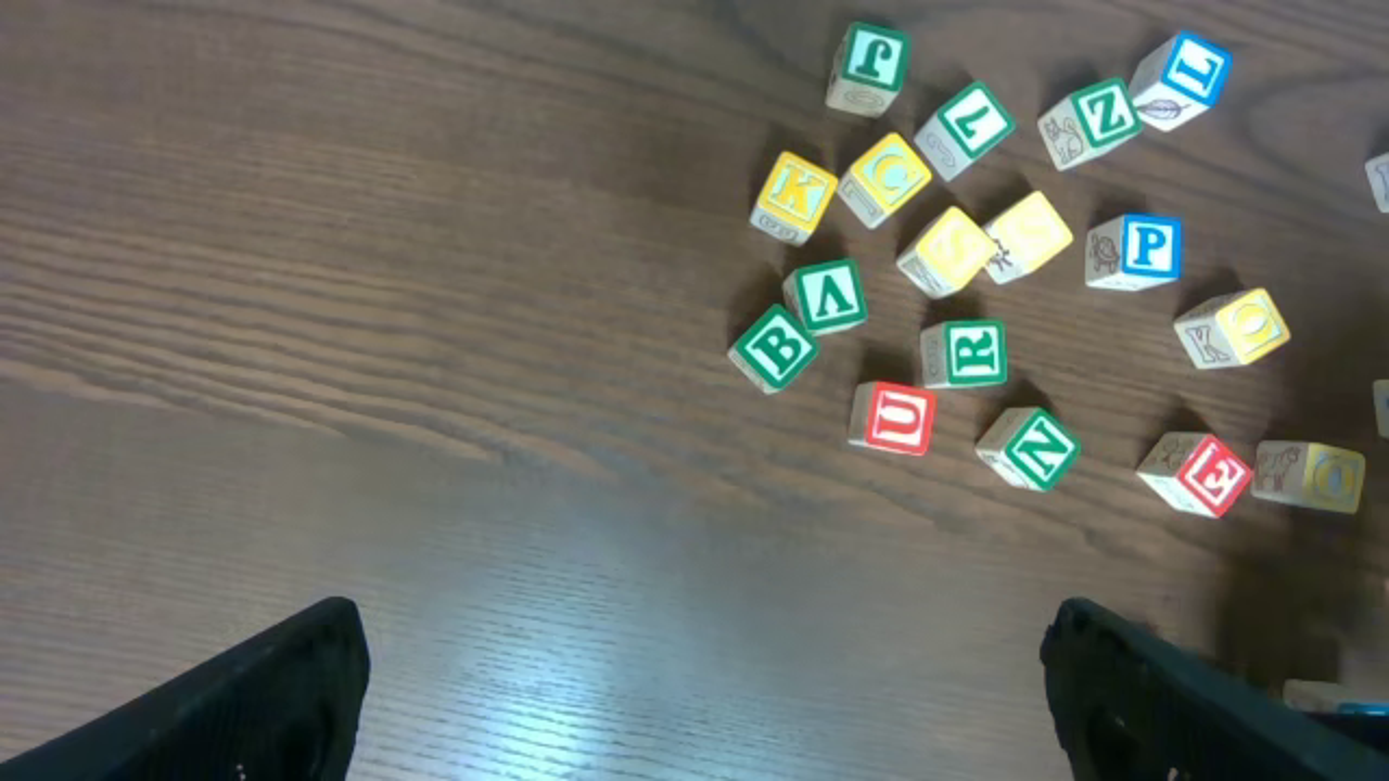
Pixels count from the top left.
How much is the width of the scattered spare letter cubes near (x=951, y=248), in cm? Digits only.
3.9
